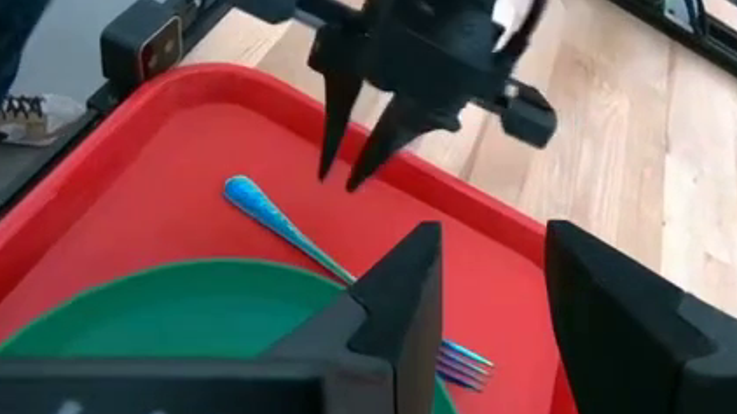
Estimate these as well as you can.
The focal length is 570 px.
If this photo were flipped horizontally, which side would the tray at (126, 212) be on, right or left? Right
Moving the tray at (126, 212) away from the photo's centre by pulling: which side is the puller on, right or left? Left
